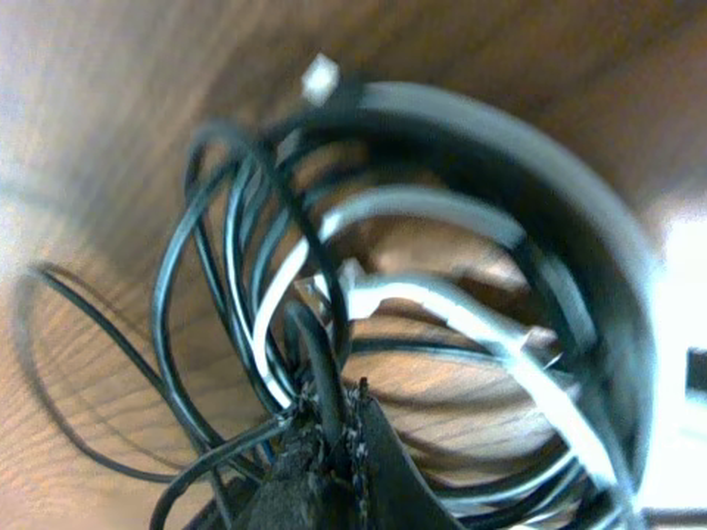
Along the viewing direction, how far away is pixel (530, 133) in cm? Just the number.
9.4
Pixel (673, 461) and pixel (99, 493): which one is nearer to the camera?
pixel (673, 461)
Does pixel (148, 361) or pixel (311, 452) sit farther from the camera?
pixel (148, 361)
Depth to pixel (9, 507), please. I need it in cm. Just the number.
55.4
